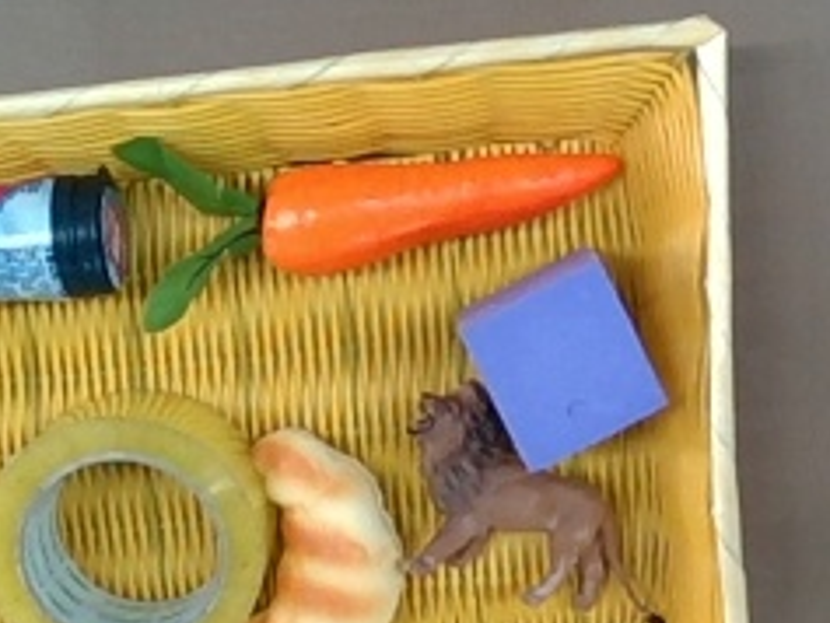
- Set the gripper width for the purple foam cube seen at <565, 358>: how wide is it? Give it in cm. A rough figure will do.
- about 6 centimetres
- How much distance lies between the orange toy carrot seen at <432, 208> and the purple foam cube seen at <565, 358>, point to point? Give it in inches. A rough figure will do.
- about 3 inches
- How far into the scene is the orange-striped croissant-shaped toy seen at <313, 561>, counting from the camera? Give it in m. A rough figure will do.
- about 0.55 metres
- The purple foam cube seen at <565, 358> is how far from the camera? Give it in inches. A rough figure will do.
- about 20 inches
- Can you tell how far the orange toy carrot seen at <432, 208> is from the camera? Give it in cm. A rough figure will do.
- about 53 centimetres
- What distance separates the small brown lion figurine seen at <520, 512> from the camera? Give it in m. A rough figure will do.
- about 0.55 metres
